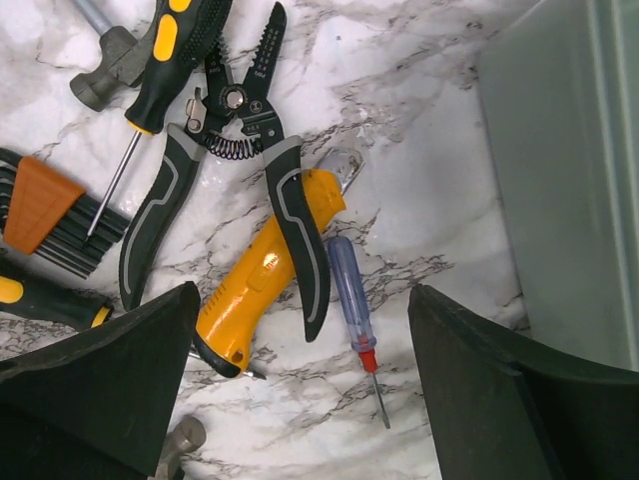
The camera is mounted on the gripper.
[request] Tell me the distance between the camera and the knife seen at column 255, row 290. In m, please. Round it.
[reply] 0.21
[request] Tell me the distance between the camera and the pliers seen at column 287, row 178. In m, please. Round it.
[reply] 0.19
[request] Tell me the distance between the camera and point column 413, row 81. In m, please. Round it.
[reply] 0.21
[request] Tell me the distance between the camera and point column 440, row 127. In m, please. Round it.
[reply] 0.21
